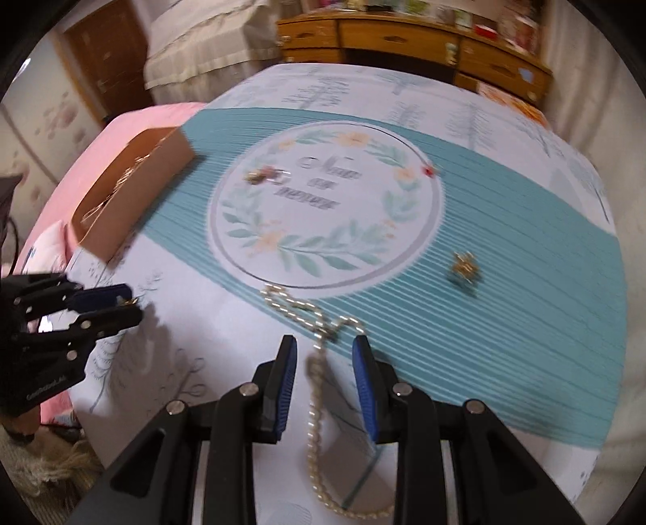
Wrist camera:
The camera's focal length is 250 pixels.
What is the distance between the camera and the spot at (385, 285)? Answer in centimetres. I'd say 15.2 cm.
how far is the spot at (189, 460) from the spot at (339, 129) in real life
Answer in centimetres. My estimate is 28.5 cm.
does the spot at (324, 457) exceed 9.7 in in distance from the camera no
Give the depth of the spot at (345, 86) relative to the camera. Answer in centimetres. About 28.3 cm.
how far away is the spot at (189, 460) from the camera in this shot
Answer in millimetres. Roughly 49 mm from the viewpoint.
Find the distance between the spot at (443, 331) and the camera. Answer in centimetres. 13.5 cm, roughly.
